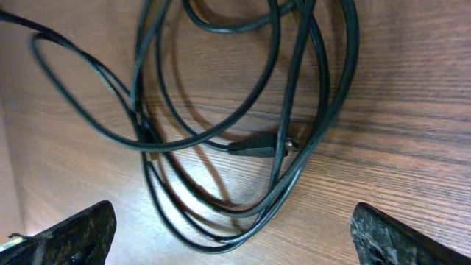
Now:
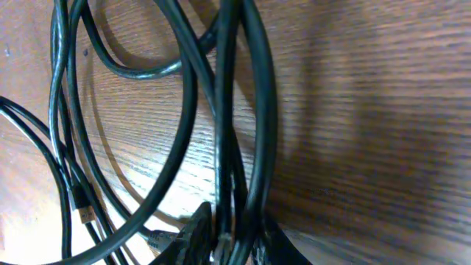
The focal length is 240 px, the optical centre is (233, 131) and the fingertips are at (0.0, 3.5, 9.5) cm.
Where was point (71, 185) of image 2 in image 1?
[141, 131]
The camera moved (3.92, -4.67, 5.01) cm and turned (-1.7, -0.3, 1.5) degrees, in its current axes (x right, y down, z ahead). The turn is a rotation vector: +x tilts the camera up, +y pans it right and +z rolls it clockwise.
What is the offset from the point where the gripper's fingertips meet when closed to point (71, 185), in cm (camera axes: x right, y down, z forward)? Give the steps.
In image 1: (141, 131)
Lens distortion: small
Corrected for the turn = (141, 131) rotated by (1.7, 0.3, -1.5) degrees = (142, 126)
Disparity in x = 142 - 71 = 71 px
Pixels from centre = 142 - 233 = -91 px
Depth = (focal length · move right - pixels from centre · move ahead) / disparity = (240 · 3.92 - (-91) · 5.01) / 71 = (940.8 - (-455.91)) / 71 = 1396.71 / 71 = 19.7 cm
Right of the camera ≈ -13.5 cm
Down from the camera ≈ 4.5 cm
Offset = (right, down, depth) - fingertips = (-13.5, 4.5, 19.7) - (0.0, 3.5, 9.5) = (-13.5, 1.0, 10.2) cm
If I closed now, would that point be between the fingertips? no
